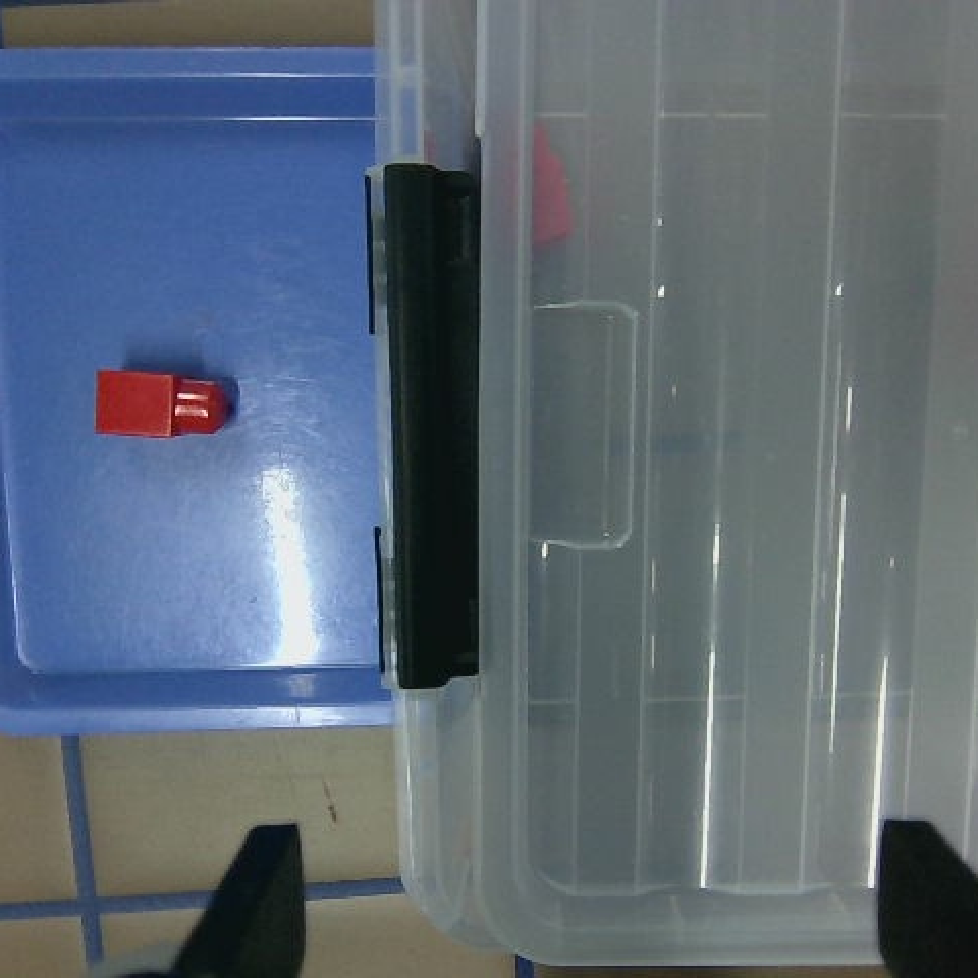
Prompt: Edge to edge, how wide is the red block? Measure in cm. Number only.
Response: 3.0

